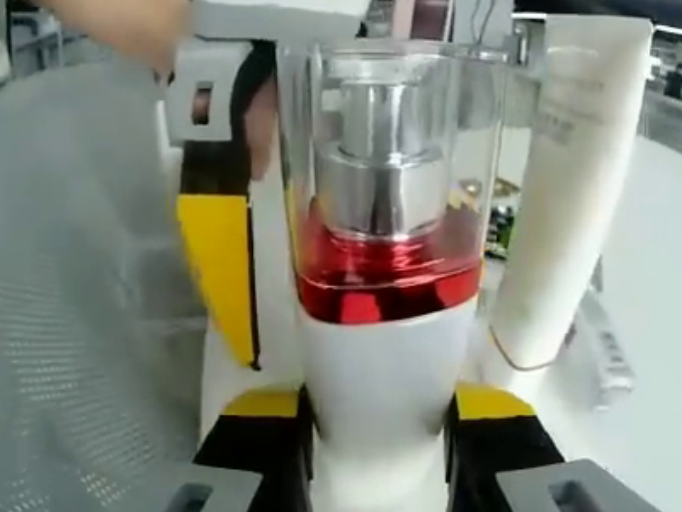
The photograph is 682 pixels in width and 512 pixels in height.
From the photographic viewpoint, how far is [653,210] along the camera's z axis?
36.2cm

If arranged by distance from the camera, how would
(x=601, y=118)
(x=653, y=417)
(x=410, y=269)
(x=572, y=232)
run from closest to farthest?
1. (x=410, y=269)
2. (x=601, y=118)
3. (x=572, y=232)
4. (x=653, y=417)

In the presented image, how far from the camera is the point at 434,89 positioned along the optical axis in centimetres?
5.3

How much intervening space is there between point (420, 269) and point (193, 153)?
0.099 metres

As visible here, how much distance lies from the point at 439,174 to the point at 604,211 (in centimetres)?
8.4

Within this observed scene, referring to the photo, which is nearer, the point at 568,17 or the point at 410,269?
the point at 410,269

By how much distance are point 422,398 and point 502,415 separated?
0.076ft

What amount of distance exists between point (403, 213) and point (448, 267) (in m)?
0.015

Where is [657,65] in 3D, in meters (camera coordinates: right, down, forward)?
(4.072, -2.429, 2.813)

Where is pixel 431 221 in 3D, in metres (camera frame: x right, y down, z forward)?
(0.016, -0.006, 0.064)

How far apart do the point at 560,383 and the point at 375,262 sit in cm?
17.9

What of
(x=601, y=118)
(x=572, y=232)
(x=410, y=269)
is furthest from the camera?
(x=572, y=232)

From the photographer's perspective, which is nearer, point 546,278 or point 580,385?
point 546,278

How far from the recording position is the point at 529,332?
0.459 feet

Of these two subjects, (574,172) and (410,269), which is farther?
(574,172)

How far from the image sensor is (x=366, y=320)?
0.070m

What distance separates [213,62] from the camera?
0.122 meters

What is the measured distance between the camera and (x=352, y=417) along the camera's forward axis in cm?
8.3

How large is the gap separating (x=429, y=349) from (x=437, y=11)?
760 millimetres

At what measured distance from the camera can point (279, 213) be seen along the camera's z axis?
1.232 feet

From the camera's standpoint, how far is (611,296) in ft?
0.760

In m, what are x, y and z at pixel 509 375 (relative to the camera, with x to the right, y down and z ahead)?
(0.081, 0.061, 0.158)

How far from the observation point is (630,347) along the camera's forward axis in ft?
0.607
